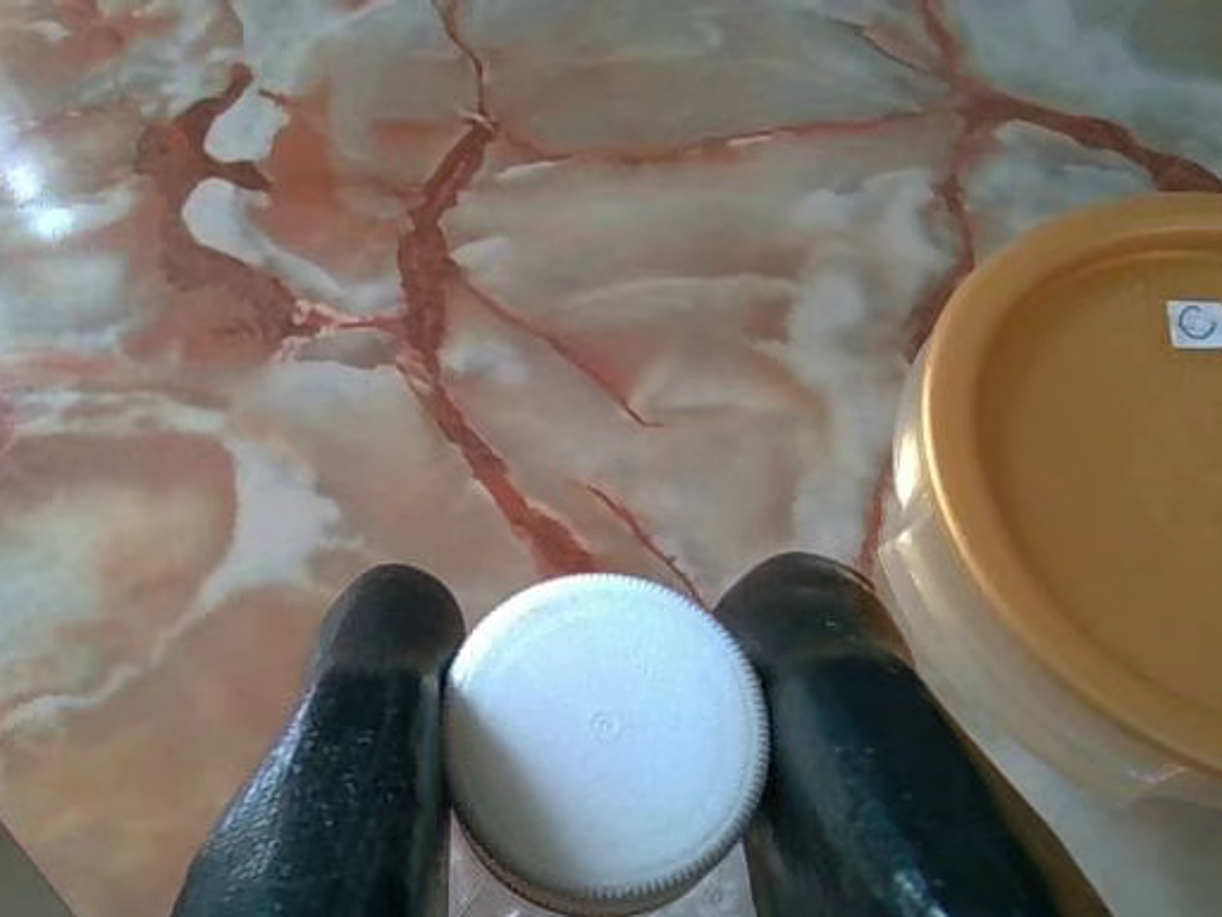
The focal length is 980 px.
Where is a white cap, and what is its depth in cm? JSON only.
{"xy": [609, 739], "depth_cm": 8.0}
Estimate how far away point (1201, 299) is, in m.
0.204
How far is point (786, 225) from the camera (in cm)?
28.3
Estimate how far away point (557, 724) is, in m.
0.081
